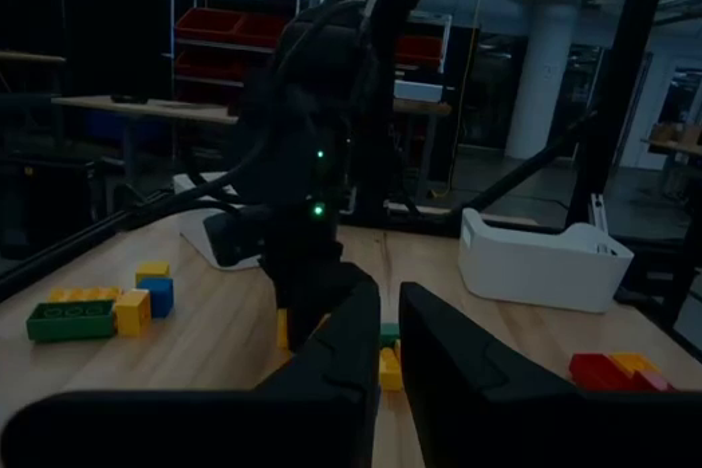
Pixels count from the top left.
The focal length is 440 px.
Side to side, the width of the green block at (63, 321) is about 3.3 centimeters.
The green block at (63, 321) lies at roughly 37.1 centimeters from the camera.
From where the picture was taken, the red block at (596, 373) is about 38.1 centimeters away.
